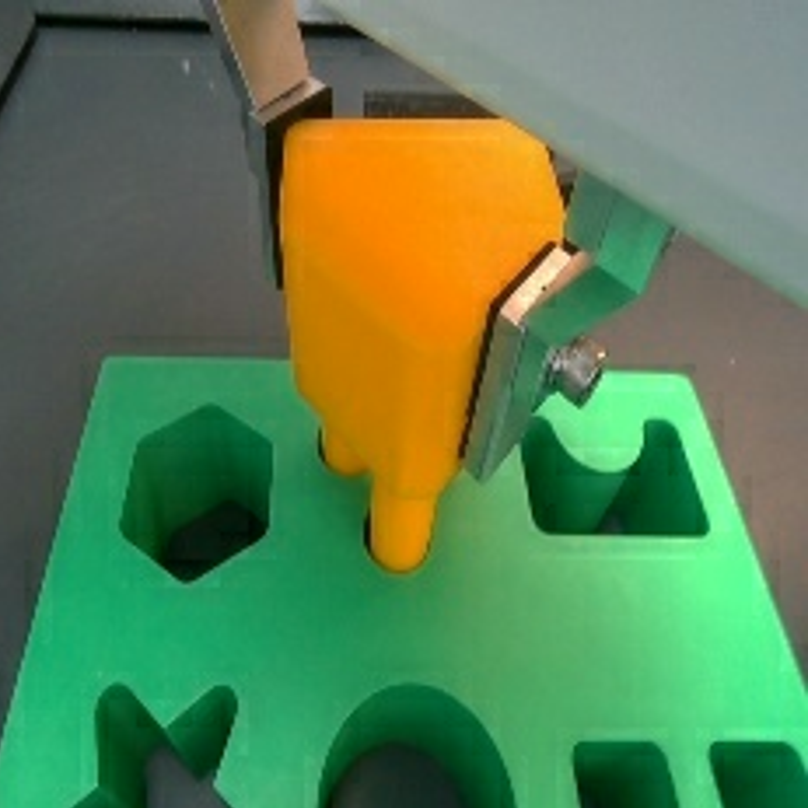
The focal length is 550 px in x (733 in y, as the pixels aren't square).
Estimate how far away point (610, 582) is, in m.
0.172
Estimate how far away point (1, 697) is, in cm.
19.6
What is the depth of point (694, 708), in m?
0.155
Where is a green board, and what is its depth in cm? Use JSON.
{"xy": [592, 638], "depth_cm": 16.4}
